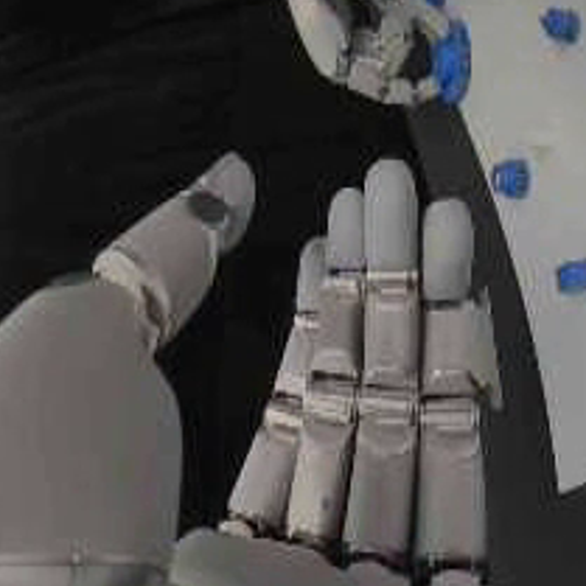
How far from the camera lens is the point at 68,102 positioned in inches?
42.51

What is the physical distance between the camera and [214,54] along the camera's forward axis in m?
1.07

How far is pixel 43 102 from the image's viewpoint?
1.11 m

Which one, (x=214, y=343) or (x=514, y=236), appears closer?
(x=514, y=236)

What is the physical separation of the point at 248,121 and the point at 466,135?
2.280ft

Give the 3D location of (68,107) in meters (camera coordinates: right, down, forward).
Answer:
(-0.725, -0.514, 1.065)

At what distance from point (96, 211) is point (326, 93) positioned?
2.106 ft

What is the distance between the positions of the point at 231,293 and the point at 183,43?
2.605 feet

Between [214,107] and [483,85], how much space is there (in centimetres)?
83.0

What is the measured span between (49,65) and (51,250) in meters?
0.83

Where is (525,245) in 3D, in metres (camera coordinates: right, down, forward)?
(0.159, -0.027, 0.238)

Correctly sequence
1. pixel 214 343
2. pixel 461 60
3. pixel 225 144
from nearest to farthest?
pixel 461 60
pixel 214 343
pixel 225 144

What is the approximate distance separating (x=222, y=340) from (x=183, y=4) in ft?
3.28

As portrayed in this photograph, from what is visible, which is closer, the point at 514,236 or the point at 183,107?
the point at 514,236

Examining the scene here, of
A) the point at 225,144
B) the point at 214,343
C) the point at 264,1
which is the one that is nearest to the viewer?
the point at 214,343

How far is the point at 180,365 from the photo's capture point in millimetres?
689

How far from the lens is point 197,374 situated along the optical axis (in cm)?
68.0

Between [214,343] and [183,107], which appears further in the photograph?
[183,107]

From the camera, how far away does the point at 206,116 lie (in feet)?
3.16

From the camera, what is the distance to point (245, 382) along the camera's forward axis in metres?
0.67

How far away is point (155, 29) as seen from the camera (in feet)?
3.88

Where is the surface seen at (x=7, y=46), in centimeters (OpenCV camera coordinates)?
(-110.0, -83.5, 112.0)

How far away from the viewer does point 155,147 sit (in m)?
0.93
